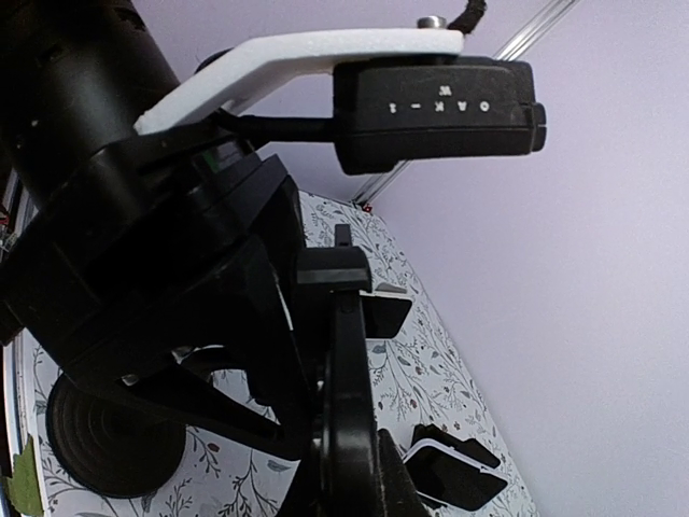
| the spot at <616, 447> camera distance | 47.5 centimeters |
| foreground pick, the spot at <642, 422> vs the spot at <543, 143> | The spot at <543, 143> |
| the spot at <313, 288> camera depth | 9.9 centimeters |
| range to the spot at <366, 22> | 53.5 centimeters |
